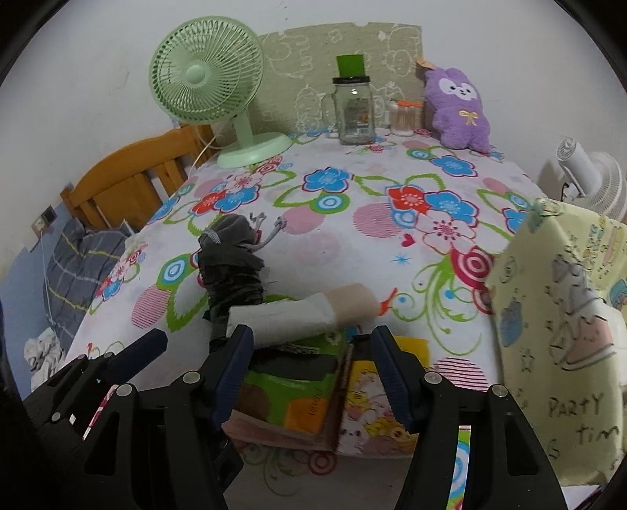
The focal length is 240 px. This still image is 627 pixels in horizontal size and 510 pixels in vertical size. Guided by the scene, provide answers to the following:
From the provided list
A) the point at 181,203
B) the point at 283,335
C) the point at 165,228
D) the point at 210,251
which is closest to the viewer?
the point at 283,335

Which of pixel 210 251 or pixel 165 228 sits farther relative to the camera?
pixel 165 228

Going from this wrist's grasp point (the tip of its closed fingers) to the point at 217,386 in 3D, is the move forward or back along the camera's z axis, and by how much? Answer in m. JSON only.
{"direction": "back", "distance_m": 0.058}

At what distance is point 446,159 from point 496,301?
1.024 ft

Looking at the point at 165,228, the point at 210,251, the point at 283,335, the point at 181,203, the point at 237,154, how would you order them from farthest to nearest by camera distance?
the point at 237,154 → the point at 181,203 → the point at 165,228 → the point at 210,251 → the point at 283,335

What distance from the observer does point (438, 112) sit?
36.4 centimetres

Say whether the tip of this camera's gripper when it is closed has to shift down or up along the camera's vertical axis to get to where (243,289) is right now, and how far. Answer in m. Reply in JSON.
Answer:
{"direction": "up", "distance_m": 0.021}

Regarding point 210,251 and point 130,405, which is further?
point 210,251

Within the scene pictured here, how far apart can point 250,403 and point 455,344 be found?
14.2 cm

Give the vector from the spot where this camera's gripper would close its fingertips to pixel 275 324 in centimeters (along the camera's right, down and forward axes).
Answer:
(-2.2, -0.5, 0.6)

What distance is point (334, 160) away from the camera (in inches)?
14.97

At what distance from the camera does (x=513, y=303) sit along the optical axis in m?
0.12

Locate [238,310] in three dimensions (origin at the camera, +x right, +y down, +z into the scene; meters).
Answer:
(-0.044, 0.025, 0.140)

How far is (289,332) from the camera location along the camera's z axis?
0.14 meters

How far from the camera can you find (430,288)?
7.17 inches

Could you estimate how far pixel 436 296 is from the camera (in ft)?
0.58

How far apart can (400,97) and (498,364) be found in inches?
22.65

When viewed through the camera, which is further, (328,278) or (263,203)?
(263,203)

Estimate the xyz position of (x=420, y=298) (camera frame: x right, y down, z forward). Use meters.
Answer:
(0.086, 0.023, 0.177)

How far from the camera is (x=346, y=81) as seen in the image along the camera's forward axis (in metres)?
0.33

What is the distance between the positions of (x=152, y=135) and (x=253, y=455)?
80.2 cm

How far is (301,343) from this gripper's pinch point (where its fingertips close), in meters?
0.02

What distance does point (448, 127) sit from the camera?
1.176ft

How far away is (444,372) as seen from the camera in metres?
0.13

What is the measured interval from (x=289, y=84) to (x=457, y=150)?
1.329ft

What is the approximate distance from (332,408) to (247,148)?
19.23 inches

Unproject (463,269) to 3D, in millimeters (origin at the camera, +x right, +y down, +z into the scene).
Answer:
(137, 0, 188)
